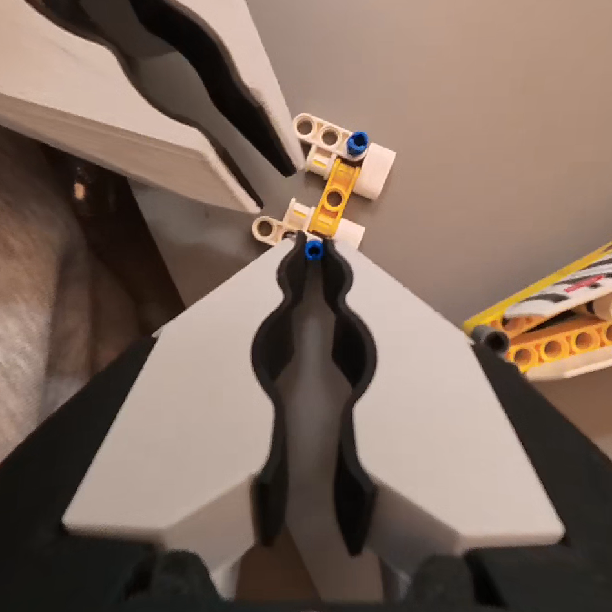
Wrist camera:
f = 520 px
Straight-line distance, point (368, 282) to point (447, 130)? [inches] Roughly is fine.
3 inches

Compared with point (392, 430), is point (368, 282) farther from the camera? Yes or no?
Yes

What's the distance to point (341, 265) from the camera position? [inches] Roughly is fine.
5 inches

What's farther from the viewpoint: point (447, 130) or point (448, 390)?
Point (447, 130)

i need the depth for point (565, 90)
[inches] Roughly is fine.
6 inches

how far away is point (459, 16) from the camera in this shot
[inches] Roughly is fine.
6 inches

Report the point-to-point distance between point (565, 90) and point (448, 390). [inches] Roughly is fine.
5 inches

